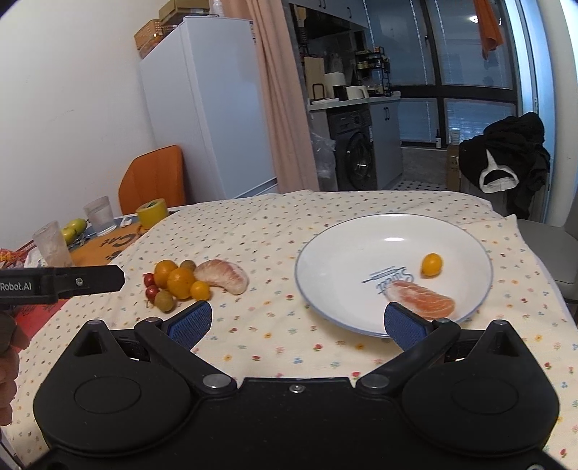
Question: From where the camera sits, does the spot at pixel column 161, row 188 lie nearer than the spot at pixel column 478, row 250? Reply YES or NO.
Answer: NO

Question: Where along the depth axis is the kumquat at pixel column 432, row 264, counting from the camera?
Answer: 26.0 centimeters

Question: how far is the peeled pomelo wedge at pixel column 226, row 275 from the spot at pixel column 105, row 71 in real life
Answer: 145.1 centimeters

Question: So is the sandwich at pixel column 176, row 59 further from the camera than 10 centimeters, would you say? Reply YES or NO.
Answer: can't see any sandwich

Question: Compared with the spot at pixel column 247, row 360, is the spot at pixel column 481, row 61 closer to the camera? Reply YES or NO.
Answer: NO

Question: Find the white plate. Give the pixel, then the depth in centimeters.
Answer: column 332, row 253, 32.2 centimeters

